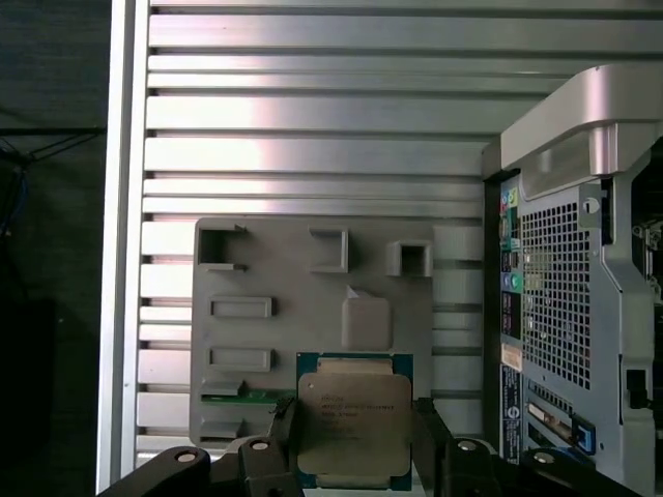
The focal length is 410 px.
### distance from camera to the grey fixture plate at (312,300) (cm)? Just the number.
37.3

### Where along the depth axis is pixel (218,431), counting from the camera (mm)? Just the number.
348

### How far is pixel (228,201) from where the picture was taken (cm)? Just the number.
38.4

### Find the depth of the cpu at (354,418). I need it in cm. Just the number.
15.3

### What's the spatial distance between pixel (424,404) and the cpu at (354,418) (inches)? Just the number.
1.0

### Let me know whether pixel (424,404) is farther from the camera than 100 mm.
yes

